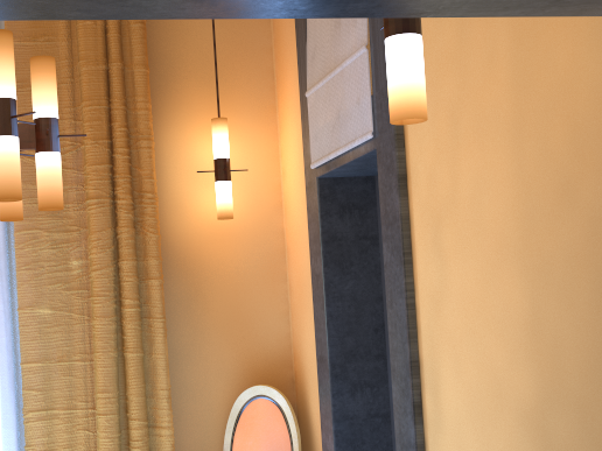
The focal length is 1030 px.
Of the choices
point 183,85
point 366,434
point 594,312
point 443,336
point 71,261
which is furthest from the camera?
point 183,85

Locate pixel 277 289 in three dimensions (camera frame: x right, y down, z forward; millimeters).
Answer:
(-133, 354, 5686)

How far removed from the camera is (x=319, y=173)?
491 centimetres

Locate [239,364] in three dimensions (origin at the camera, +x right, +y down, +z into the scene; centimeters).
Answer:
(-33, 76, 560)

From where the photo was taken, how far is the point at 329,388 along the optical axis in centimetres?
489

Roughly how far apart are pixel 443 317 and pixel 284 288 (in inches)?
84.4

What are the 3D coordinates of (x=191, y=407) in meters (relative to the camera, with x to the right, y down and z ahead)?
(-0.59, 0.98, 5.51)

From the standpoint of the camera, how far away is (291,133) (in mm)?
5525

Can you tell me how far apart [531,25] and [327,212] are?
2113mm

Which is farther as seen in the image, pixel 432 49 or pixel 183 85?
pixel 183 85

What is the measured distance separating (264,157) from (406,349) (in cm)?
211

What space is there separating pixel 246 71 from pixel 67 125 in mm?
1058

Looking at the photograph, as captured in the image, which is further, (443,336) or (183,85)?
(183,85)

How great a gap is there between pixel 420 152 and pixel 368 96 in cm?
47

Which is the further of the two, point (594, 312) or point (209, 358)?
point (209, 358)

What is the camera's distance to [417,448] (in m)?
3.84

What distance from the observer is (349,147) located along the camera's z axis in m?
4.40

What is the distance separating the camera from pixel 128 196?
5.31 meters

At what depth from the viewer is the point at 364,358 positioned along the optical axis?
4.93 meters

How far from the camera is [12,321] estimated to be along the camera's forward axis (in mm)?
5239

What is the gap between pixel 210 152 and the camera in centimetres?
566

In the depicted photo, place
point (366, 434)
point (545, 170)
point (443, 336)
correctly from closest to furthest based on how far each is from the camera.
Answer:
point (545, 170) → point (443, 336) → point (366, 434)

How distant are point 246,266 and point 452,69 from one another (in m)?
2.42
